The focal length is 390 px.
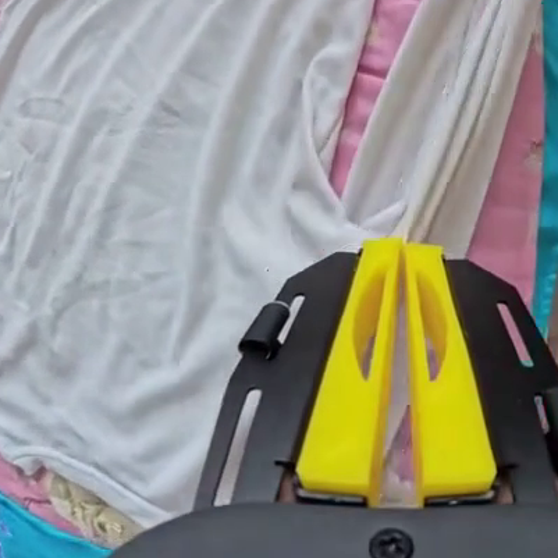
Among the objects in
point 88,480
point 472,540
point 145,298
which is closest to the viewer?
point 472,540

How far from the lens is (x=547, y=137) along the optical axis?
0.809ft

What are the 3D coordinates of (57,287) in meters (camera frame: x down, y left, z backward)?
(0.011, 0.197, -0.329)

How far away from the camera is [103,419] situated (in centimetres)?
32.9

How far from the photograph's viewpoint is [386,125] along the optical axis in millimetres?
234

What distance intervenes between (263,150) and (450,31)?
0.503ft

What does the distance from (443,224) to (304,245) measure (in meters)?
0.093

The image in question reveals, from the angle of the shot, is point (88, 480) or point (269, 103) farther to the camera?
point (88, 480)

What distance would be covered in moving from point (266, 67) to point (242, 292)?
156mm

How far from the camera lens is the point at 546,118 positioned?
0.799ft

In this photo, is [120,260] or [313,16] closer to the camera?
[313,16]

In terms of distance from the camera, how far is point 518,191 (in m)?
0.230

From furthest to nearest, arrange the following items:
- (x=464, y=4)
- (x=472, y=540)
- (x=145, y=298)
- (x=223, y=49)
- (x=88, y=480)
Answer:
1. (x=88, y=480)
2. (x=145, y=298)
3. (x=223, y=49)
4. (x=464, y=4)
5. (x=472, y=540)

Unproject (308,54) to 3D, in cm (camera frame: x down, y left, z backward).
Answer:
(-15.3, -1.3, -24.5)

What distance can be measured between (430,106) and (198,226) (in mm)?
178

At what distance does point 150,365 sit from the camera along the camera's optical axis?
0.300 meters

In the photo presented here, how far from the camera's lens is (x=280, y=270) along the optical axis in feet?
0.860

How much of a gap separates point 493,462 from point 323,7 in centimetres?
28.9

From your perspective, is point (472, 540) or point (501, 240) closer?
point (472, 540)

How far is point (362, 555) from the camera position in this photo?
4.8 cm

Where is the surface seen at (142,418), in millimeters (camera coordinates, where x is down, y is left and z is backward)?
(111, 116, -311)

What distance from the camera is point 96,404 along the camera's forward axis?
1.083 feet

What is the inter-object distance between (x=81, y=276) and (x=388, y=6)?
316 millimetres
